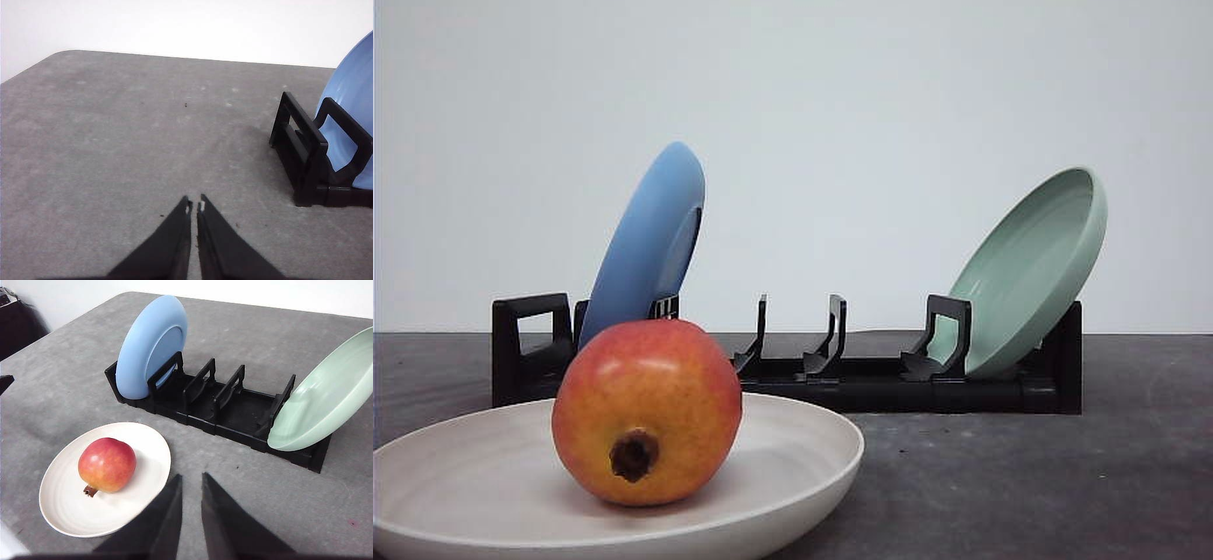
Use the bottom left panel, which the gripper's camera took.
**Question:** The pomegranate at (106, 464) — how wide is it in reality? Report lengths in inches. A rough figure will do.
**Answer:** 3

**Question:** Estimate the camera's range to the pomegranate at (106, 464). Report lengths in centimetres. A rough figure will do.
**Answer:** 36

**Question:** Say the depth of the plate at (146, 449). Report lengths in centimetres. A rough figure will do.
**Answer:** 45

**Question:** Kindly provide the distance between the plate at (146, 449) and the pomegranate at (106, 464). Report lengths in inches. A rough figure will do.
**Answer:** 4

